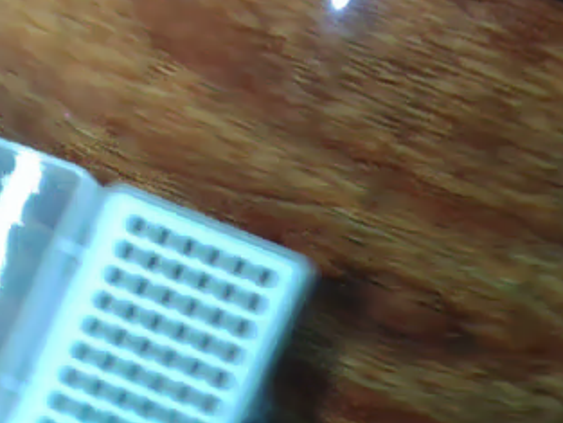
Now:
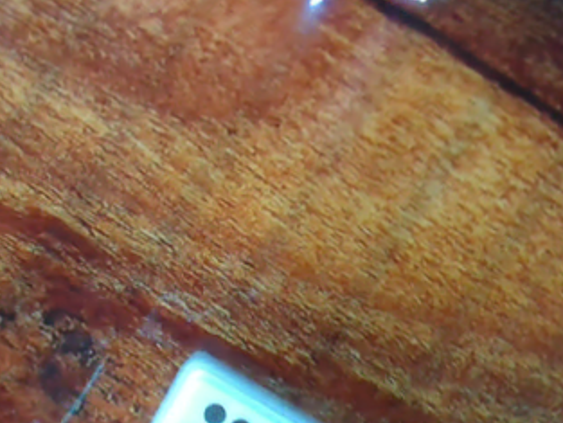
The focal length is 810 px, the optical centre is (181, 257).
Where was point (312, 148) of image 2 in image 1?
out of view
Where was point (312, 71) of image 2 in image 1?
out of view
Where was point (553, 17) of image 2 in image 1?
out of view
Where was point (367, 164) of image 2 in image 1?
out of view
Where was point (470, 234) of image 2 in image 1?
out of view
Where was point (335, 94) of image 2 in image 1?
out of view
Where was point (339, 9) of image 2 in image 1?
out of view
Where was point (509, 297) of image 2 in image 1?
out of view
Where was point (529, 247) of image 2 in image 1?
out of view
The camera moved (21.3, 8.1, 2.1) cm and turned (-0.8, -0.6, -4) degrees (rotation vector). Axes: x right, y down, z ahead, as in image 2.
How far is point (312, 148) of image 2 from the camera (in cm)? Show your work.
In image 1: out of view, so can't triangulate
Depth ≈ 34.0 cm
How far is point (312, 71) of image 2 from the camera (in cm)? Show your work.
In image 1: out of view, so can't triangulate
Depth ≈ 34.1 cm
